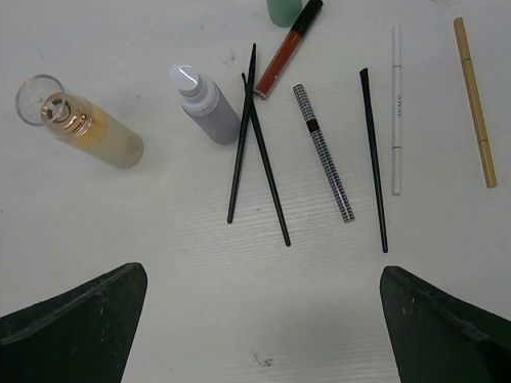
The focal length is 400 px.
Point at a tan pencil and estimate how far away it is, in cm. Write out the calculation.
Position in the image: (460, 31)
Edge pixels: (457, 18), (492, 186)
Size in the image = sqrt((492 - 457)^2 + (186 - 18)^2) = 172 px
Physical size ≈ 15.1 cm
Distance = focal length * physical size / size in the image = 400 * 15.1 / 172 = 35.1 cm
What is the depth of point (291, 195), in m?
0.349
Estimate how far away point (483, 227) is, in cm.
33.0
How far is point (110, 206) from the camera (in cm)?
36.4
